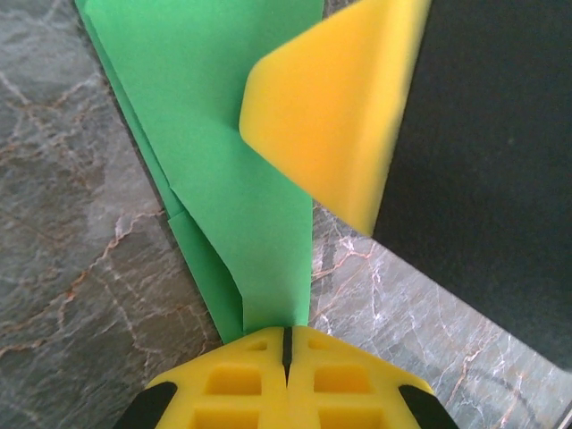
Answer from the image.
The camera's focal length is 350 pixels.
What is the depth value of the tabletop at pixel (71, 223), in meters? 0.062 meters
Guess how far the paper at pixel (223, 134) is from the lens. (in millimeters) 74 millimeters
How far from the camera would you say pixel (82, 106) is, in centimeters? 6.0 centimeters
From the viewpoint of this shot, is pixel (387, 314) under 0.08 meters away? no
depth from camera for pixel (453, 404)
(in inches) 6.5 inches
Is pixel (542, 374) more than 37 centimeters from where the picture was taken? no
